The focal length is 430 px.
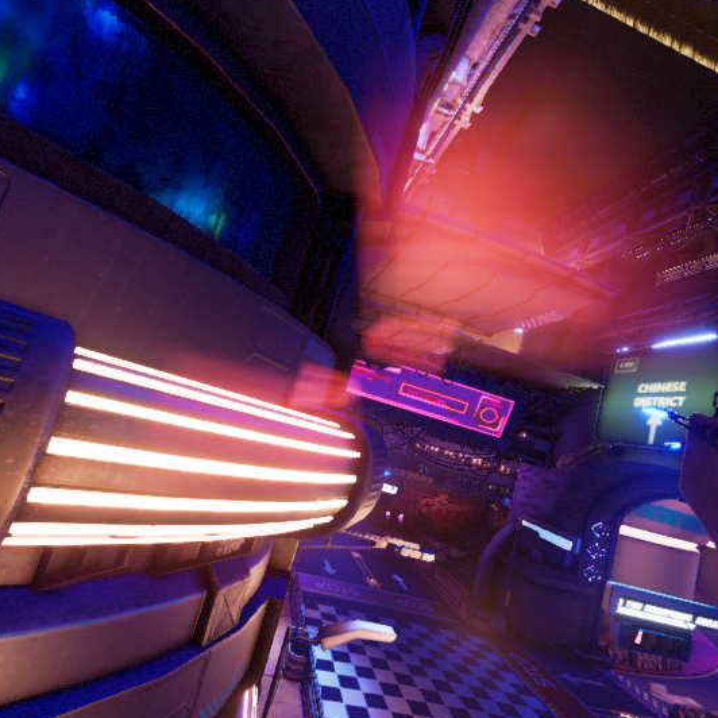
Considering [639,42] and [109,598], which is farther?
[639,42]

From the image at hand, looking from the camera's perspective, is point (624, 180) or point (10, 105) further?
point (624, 180)

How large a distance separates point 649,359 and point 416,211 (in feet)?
75.9

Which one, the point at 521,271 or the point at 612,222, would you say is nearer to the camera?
the point at 521,271

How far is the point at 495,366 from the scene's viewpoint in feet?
87.8

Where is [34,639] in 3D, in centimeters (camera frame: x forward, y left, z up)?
(210, 160, -138)

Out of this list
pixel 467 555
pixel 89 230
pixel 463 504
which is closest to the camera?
pixel 89 230

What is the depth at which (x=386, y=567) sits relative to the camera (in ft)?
111

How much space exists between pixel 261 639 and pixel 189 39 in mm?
4761

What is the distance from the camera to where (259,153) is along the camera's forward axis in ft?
11.6

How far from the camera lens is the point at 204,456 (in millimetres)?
1781

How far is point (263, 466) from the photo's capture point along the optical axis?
2042mm

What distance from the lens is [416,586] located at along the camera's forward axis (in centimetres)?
3129

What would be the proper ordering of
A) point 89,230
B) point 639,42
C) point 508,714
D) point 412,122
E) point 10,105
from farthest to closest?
point 639,42, point 508,714, point 412,122, point 10,105, point 89,230

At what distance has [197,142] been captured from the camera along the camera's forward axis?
3046 millimetres

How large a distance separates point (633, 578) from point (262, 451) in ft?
122

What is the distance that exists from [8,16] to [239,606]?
157 inches

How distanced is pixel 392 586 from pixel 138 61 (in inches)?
1283

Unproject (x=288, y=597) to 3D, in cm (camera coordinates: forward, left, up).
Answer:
(2282, 378, -1278)

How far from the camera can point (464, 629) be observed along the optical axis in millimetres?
25718

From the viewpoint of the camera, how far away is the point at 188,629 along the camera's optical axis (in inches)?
115

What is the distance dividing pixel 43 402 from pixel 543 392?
29.9m

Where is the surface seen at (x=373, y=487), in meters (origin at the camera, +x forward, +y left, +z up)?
(3.02, -0.10, -0.91)
